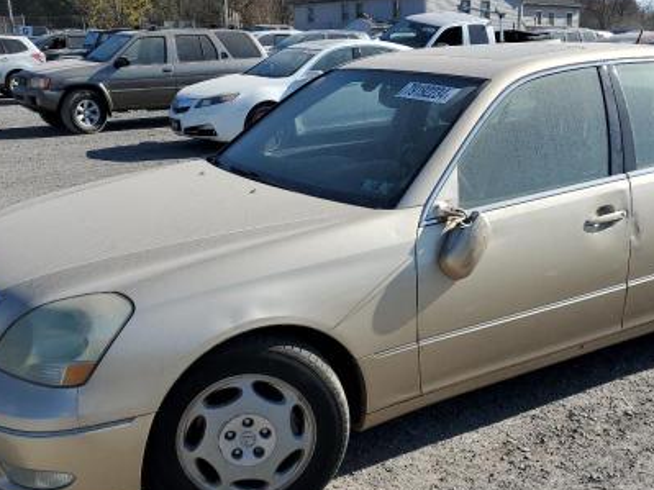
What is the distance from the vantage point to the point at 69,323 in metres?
2.90

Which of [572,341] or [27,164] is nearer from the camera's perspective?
[572,341]

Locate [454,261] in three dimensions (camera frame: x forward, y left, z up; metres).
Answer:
(3.36, -0.49, -0.06)

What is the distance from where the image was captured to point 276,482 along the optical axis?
3.22m

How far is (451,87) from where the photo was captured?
3869 mm

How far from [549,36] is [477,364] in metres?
19.9

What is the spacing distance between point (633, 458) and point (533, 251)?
98 cm

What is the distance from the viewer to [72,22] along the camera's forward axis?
75.5 meters

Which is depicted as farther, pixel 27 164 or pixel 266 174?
pixel 27 164

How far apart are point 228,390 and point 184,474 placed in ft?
1.06

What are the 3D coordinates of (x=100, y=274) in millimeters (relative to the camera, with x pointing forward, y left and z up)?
(3046, 752, -101)

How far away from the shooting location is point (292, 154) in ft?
13.9

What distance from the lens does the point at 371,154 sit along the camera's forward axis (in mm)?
3875

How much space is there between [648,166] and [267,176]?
1745mm

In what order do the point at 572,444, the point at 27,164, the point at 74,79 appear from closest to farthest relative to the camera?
the point at 572,444 < the point at 27,164 < the point at 74,79

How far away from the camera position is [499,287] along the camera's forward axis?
3.54 m

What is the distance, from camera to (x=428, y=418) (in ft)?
13.3

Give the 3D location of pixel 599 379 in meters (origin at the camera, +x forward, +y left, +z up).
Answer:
(4.42, -1.39, -0.68)

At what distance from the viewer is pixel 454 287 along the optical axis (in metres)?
3.43

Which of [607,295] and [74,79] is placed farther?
[74,79]

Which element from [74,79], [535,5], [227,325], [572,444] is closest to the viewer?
[227,325]

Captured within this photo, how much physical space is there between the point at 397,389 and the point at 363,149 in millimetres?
1119

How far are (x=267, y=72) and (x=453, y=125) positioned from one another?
9.79 metres
